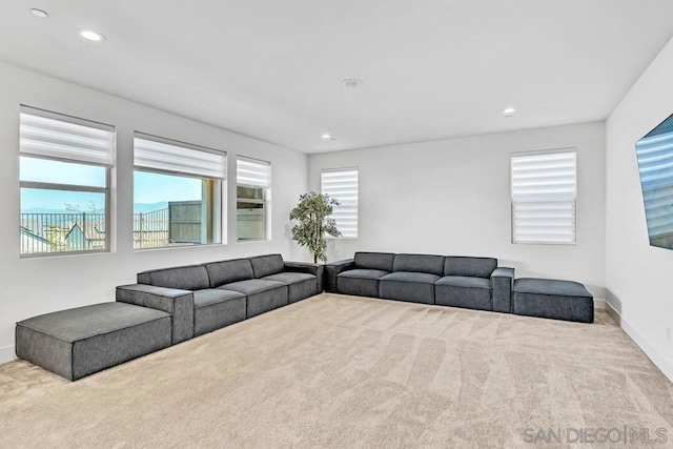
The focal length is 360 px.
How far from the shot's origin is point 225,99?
13.8 ft

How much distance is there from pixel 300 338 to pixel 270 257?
2372 millimetres

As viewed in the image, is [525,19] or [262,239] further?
[262,239]

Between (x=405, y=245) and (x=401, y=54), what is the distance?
13.2 ft

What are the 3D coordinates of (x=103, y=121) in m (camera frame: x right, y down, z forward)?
(-2.54, -1.12, 3.97)

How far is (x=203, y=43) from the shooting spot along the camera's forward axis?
2.88 m

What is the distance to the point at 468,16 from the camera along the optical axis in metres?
2.49

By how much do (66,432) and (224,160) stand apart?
13.5 feet

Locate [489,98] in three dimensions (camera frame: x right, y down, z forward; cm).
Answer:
(173, -143, 412)

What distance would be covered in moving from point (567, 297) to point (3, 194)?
5971 mm

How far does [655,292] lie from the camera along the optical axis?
3158 millimetres

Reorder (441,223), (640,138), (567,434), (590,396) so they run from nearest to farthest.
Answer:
1. (567,434)
2. (590,396)
3. (640,138)
4. (441,223)

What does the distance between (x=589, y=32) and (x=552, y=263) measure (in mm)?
3582

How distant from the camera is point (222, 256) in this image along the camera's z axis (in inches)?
217

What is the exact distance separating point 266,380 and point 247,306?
1.80 meters

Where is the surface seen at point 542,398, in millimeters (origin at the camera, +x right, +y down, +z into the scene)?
(1419, 1197, 2510)

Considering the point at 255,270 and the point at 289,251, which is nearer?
the point at 255,270

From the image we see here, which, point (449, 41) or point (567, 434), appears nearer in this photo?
point (567, 434)

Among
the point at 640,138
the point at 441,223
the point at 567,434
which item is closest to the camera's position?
the point at 567,434

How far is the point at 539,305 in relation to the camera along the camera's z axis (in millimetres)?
4559

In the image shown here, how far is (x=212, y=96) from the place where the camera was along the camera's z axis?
4094 mm

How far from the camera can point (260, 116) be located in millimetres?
4852

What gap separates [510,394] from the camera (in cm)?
255
